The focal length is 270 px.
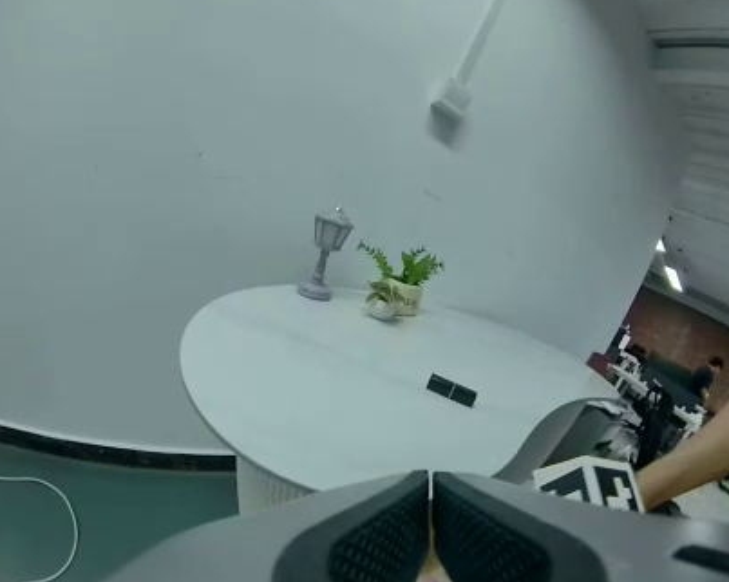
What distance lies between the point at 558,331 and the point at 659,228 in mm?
1279

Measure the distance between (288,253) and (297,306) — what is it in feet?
0.779

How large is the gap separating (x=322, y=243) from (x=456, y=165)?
489mm

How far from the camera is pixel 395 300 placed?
0.571 meters

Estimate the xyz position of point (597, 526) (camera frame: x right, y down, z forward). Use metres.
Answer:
(0.058, 0.061, 0.037)

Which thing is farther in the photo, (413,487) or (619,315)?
(619,315)

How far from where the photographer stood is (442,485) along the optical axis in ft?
0.272

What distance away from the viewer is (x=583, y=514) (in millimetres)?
45

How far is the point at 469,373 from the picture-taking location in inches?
18.00

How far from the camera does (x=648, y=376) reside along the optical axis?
2.193 metres

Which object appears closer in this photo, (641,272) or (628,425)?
(641,272)

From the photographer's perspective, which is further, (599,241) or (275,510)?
(599,241)

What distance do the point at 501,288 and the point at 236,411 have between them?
1.000 metres

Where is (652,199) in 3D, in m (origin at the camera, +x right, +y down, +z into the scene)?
(1.758, -0.694, 1.137)

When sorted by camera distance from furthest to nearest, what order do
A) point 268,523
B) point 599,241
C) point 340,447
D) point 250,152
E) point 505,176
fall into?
1. point 599,241
2. point 505,176
3. point 250,152
4. point 340,447
5. point 268,523

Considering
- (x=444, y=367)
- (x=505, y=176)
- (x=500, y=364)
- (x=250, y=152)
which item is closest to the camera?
(x=444, y=367)

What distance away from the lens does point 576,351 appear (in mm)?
1361

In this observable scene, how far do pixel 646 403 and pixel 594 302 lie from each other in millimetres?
699

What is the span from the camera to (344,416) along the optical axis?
0.888 ft

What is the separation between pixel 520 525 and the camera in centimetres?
4.9

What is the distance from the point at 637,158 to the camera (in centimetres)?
98.0

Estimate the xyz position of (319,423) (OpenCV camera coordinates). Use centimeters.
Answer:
(-4.9, 12.8, 25.1)

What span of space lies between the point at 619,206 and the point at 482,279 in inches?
39.44
